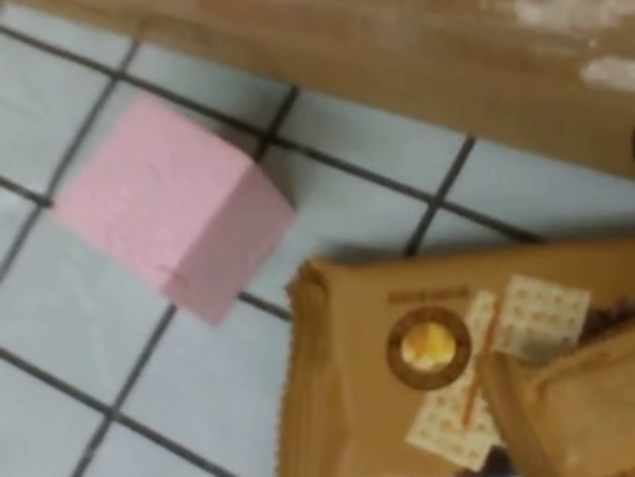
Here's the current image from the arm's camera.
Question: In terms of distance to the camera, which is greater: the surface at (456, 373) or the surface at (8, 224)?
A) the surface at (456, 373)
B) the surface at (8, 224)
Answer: B) the surface at (8, 224)

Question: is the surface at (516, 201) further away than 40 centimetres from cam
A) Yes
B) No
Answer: B) No

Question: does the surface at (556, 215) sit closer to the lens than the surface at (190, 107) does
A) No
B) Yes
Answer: B) Yes

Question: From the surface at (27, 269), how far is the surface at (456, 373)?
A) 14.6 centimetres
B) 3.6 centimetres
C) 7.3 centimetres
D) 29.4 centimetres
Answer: A) 14.6 centimetres

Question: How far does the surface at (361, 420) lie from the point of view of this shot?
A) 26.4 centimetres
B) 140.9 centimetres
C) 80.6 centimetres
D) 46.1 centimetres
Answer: A) 26.4 centimetres

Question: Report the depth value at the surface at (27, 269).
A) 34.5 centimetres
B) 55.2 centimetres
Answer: A) 34.5 centimetres

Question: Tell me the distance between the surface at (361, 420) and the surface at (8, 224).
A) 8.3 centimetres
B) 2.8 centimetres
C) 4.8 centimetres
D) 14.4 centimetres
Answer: D) 14.4 centimetres

